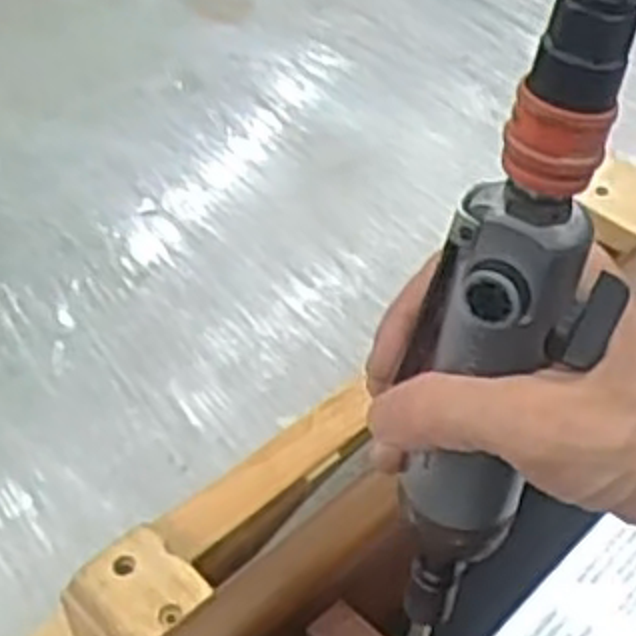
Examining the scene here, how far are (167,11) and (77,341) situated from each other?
0.39 meters

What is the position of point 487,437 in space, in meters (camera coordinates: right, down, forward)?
(0.048, 0.034, 0.336)

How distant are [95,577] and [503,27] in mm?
649

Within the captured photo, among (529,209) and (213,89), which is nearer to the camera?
(529,209)

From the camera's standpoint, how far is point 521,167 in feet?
1.02

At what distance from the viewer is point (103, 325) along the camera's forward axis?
2.465ft

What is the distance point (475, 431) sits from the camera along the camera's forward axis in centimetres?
33.6

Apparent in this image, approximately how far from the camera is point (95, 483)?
674mm

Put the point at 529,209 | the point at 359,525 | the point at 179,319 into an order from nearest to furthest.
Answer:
1. the point at 529,209
2. the point at 359,525
3. the point at 179,319

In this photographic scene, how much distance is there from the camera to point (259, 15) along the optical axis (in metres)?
1.00

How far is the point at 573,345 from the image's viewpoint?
34.2 cm

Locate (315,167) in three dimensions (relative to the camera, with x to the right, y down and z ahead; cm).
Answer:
(-0.2, -11.1, 85.4)

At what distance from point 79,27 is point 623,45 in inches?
31.07

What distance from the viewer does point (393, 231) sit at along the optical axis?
0.81 metres

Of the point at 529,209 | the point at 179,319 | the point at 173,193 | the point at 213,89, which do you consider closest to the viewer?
the point at 529,209

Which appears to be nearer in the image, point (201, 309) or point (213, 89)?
point (201, 309)

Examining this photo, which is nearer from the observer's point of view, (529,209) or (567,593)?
(529,209)

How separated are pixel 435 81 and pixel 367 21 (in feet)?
0.35

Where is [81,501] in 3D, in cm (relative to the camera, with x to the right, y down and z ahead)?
(-13.0, 10.0, 66.6)

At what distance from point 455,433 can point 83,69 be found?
69.0 cm

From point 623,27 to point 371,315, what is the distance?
48.4cm

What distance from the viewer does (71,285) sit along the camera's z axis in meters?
0.78

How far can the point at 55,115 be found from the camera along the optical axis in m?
0.90
